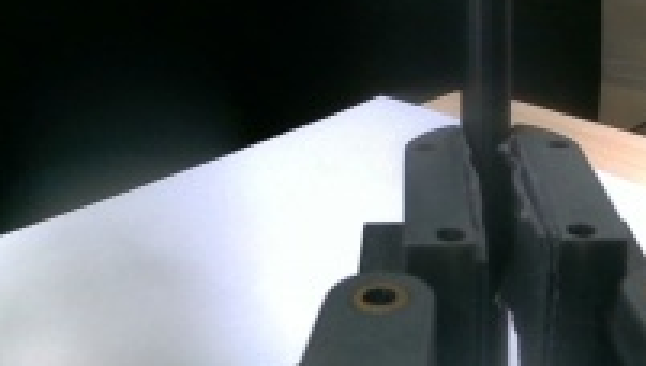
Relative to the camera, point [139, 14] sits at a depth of 129.5 cm.
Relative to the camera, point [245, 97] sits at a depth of 143.2 cm.
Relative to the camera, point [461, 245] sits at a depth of 7.6 cm.
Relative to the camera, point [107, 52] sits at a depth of 128.3 cm.
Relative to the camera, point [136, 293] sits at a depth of 43.4 cm.
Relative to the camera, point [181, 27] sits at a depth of 133.8 cm.
